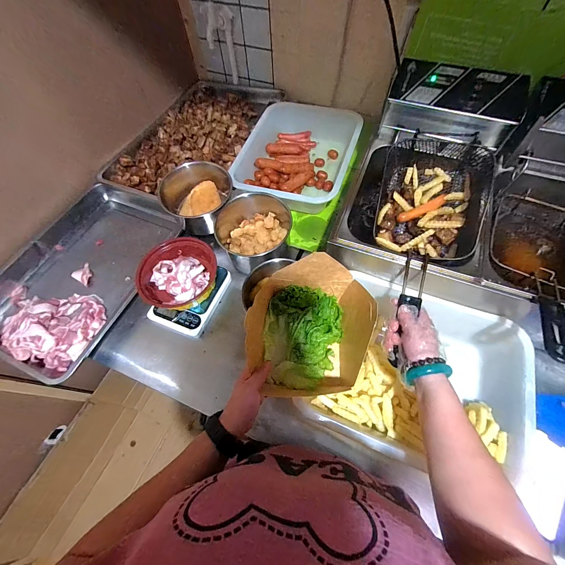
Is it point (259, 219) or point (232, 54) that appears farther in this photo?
point (232, 54)

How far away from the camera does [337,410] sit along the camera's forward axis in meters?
0.484

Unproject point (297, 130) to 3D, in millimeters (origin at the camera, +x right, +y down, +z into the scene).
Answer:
(47, -482, 872)

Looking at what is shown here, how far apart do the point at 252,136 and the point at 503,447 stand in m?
0.874

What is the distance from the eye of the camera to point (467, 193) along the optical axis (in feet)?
1.877

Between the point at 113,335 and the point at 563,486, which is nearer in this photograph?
the point at 563,486

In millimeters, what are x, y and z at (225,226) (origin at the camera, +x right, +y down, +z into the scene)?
(-143, -142, 694)

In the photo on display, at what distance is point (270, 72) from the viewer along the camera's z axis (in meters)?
0.963

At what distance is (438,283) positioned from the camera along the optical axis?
694 mm

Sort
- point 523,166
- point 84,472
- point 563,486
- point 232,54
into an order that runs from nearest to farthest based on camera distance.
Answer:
1. point 563,486
2. point 523,166
3. point 232,54
4. point 84,472

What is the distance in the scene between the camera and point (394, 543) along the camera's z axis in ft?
0.644

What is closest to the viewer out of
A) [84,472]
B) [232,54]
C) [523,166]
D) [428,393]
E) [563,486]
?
[428,393]

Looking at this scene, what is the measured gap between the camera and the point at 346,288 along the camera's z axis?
0.489 m

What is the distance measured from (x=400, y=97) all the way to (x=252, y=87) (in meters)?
0.650

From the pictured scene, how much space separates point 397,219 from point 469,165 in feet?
0.564

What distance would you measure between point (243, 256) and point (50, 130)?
0.573m

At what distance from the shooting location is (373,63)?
0.835m

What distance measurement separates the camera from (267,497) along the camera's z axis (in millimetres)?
234

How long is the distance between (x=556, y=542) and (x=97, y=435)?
4.583 ft

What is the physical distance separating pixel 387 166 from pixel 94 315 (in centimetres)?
74.2

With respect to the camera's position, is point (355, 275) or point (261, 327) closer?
point (261, 327)

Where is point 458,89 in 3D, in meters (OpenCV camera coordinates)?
(0.360, -0.394, 0.562)

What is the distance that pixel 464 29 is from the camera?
24.48 inches
